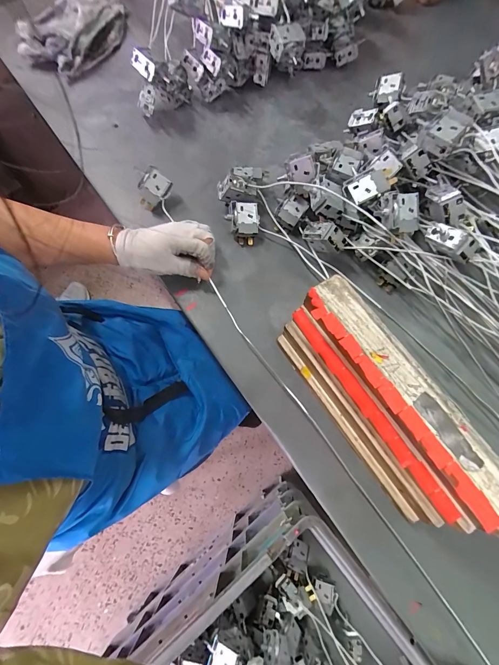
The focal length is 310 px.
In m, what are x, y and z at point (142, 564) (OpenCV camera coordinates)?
(-0.317, 0.689, 0.927)

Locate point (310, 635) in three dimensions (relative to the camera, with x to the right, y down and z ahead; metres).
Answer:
(0.102, 0.504, 0.519)

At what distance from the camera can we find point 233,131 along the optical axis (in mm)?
536

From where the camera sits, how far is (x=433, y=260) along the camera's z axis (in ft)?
1.27

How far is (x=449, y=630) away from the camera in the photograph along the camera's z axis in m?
0.31

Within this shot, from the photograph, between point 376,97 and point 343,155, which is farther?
point 376,97

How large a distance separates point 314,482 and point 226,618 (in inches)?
12.94

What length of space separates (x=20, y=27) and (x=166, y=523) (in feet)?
4.11

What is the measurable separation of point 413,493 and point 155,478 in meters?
0.38

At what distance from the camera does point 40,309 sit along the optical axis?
28.8cm

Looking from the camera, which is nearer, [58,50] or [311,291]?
[311,291]

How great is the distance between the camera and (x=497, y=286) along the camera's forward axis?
37.9 centimetres

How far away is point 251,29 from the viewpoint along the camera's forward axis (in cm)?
51.5

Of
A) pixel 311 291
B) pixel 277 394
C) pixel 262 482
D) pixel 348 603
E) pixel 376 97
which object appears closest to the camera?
pixel 311 291

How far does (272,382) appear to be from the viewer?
0.40 metres

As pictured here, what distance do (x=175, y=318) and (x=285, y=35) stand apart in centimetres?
49.9

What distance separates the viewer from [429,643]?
0.32 meters

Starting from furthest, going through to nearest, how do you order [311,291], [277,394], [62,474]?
1. [277,394]
2. [311,291]
3. [62,474]

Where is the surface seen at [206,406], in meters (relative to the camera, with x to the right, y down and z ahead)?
(-0.081, 0.138, 0.582)

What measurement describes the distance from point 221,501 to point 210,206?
2.950 feet

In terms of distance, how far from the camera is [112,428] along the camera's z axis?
43.6cm

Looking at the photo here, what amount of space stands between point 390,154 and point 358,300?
231 millimetres

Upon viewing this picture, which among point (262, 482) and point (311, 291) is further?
point (262, 482)
